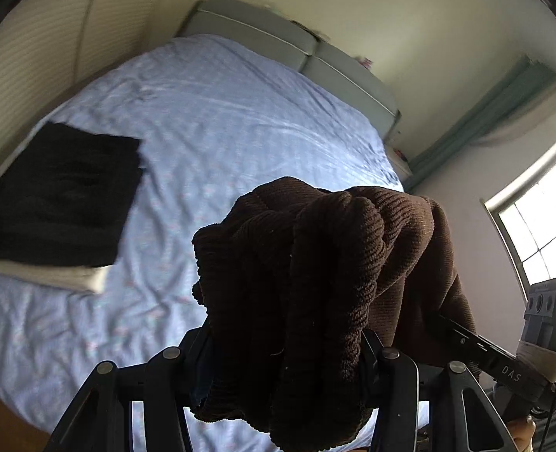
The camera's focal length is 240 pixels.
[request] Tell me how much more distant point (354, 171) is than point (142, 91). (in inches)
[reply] about 16.0 in
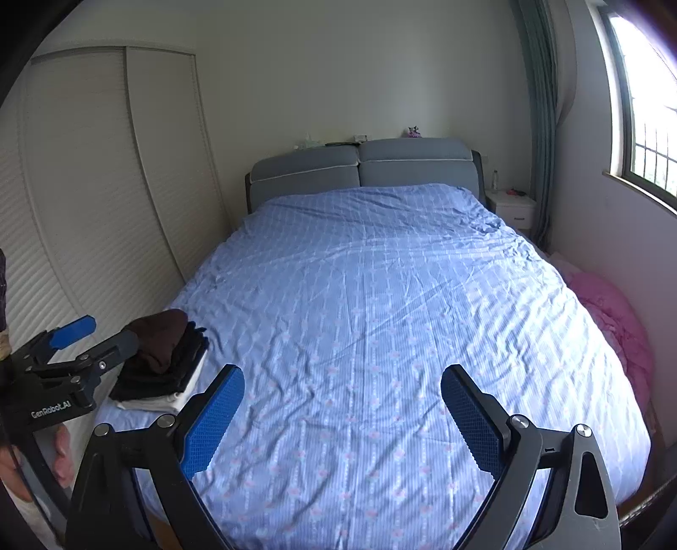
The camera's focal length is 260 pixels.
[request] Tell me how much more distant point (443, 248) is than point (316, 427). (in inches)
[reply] about 21.2 in
